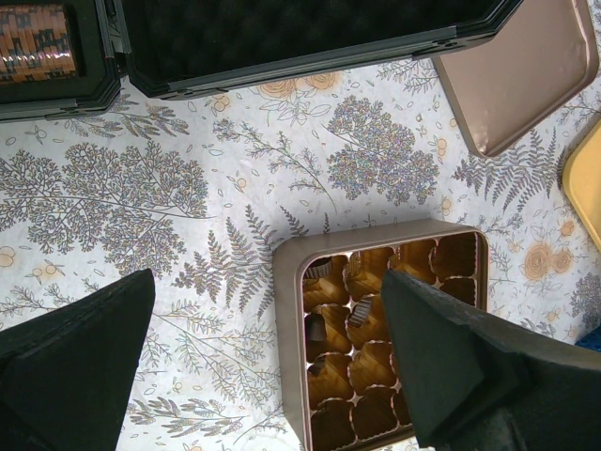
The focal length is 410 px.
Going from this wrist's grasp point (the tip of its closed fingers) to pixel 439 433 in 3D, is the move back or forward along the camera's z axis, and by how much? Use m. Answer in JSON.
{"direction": "back", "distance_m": 0.047}

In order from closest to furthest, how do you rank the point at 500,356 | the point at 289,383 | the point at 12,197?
the point at 500,356 → the point at 12,197 → the point at 289,383

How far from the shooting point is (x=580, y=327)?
0.524m

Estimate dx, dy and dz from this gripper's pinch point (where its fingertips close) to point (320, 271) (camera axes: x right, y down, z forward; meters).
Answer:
(0.028, 0.018, 0.195)

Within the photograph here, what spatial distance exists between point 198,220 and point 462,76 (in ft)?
0.932

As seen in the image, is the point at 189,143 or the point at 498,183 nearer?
the point at 189,143

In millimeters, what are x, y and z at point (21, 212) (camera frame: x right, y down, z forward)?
(-197, -9, 271)

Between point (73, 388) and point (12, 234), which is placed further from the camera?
point (12, 234)

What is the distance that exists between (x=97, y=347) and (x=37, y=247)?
0.228 meters

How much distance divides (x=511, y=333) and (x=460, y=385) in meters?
0.016

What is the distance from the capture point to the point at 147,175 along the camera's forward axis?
0.300 m

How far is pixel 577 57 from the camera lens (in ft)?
1.477

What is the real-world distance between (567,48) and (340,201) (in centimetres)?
30.7

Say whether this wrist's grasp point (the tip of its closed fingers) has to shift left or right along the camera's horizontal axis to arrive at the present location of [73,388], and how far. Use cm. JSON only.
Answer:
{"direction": "left", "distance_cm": 3.9}

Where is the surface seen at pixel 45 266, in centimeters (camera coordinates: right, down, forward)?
(-18.6, 3.0, 28.1)

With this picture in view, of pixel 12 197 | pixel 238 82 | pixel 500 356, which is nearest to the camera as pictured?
pixel 500 356

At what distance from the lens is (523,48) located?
0.420 meters

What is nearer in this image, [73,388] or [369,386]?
[73,388]

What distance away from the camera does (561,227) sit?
19.01 inches

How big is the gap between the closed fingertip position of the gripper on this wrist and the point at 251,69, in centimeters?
12.7

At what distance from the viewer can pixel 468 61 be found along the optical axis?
395mm

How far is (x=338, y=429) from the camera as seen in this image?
0.348 metres

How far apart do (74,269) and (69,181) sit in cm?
6.5

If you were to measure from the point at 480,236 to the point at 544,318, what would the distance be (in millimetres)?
211

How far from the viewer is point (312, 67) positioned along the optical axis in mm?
220

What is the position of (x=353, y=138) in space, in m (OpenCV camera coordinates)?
(0.046, -0.077, 0.362)

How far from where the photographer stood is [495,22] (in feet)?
0.612
